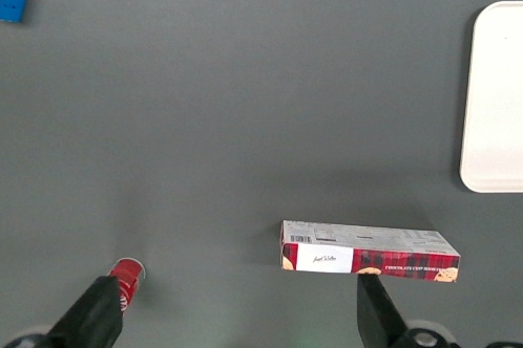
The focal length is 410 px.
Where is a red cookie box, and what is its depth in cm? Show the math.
Location: (369, 251)
Edge pixels: (280, 245), (459, 258)
Apparent size = sqrt((459 - 280)^2 + (258 - 245)^2) = 179 px
Actual size: about 23.8 cm
Distance = focal length * actual size / apparent size = 410 * 23.8 / 179 = 54.5 cm
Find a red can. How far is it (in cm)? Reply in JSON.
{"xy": [127, 273], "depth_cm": 60.1}
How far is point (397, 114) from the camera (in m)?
0.575
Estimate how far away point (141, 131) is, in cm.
58.6
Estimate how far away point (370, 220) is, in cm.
61.2
